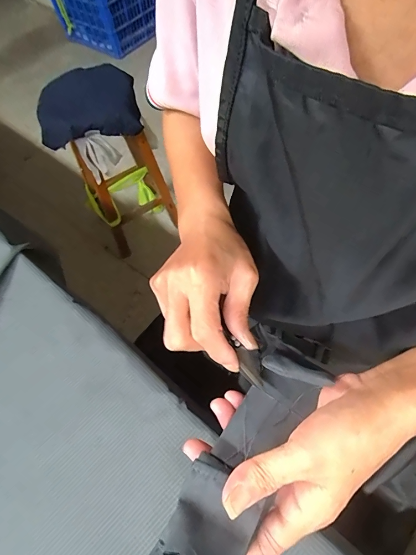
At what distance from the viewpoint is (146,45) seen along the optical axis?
2165mm

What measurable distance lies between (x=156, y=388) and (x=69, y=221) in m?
1.088

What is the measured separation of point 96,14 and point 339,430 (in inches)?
94.37

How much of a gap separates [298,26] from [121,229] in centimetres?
126.6

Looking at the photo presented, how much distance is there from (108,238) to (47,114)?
0.592m

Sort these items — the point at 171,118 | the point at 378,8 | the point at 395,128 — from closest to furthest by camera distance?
the point at 395,128
the point at 378,8
the point at 171,118

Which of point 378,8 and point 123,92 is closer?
point 378,8

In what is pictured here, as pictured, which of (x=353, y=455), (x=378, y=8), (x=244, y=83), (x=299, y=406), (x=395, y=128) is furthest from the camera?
(x=299, y=406)

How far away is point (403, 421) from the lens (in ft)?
0.592

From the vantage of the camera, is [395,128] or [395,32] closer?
[395,128]

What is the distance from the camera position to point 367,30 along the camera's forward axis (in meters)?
0.155

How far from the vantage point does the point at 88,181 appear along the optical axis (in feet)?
4.115

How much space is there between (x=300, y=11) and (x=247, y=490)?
0.241 metres

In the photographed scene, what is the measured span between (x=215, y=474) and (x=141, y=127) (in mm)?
1002

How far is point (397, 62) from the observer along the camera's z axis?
154 millimetres

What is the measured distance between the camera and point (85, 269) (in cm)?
132.7

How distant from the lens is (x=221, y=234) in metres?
0.248

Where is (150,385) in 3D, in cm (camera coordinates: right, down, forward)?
(-5.9, 11.0, 34.1)

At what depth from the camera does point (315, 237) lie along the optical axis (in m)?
0.200

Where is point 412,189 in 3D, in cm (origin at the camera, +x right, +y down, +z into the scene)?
(8.0, -3.4, 13.0)

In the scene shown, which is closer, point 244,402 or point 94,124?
point 244,402

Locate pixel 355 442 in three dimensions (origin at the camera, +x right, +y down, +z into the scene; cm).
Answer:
(7.8, 8.7, 17.5)

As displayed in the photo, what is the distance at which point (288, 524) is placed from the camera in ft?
0.611
